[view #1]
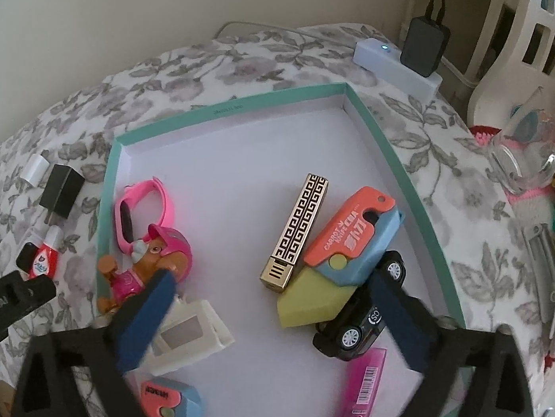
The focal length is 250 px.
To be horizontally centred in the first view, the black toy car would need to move left.
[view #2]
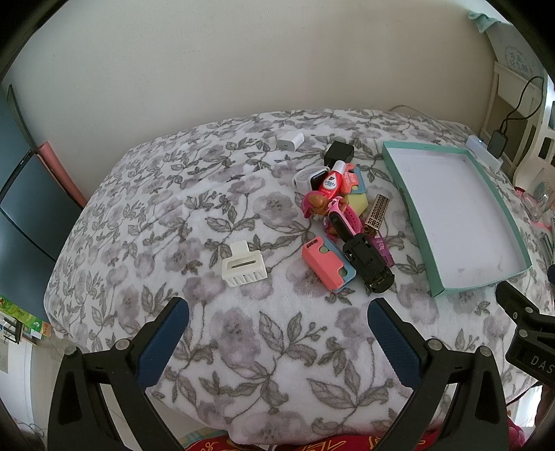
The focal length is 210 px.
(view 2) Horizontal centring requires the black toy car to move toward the left.
